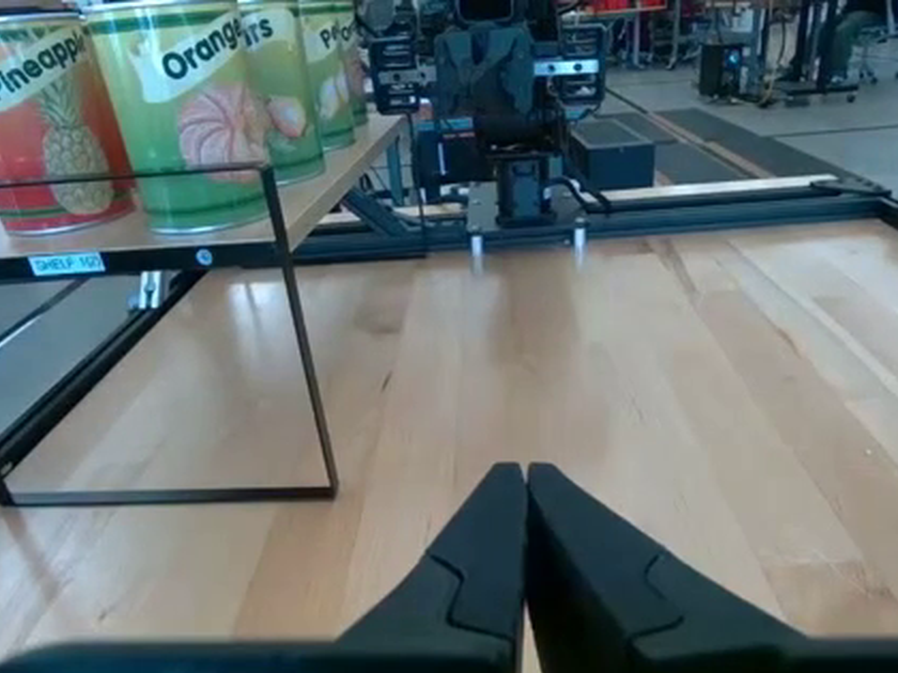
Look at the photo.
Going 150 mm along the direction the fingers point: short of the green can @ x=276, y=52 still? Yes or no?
Yes.
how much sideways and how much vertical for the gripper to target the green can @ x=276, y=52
Left: 116 mm, up: 93 mm.
